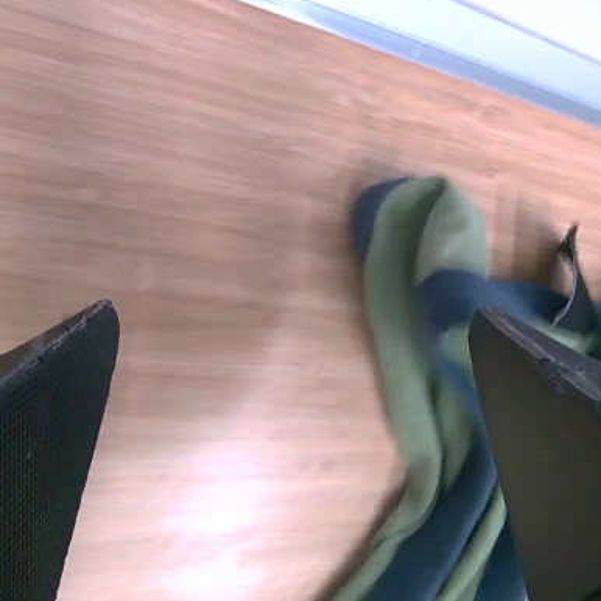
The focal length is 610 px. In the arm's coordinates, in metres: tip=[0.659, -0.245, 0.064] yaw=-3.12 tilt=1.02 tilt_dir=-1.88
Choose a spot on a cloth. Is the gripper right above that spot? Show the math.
Cloth: at (441, 556)
Going straight down, the gripper lands at: (245, 310)
Error right in the image ≈ 0.066 m
Error up in the image ≈ -0.081 m
Image right, in the arm's axes = (cos(yaw), sin(yaw)) = (cos(-3.12), sin(-3.12)) = (-1.000, -0.022)
Image up, in the arm's axes = (-sin(yaw), cos(yaw)) = (0.022, -1.000)
Move = error right × image right + error up × image up = 0.066 × (-1.000, -0.022) + (-0.081) × (0.022, -1.000) = (-0.068, 0.080) m
New position = tip + move = (0.659, -0.245) + (-0.068, 0.080) = (0.591, -0.165) m
Length of the move = √((-0.068)² + 0.080²) = 0.105 m
Lined up (within 0.02 m)? 0.105 ≥ 0.02, so no
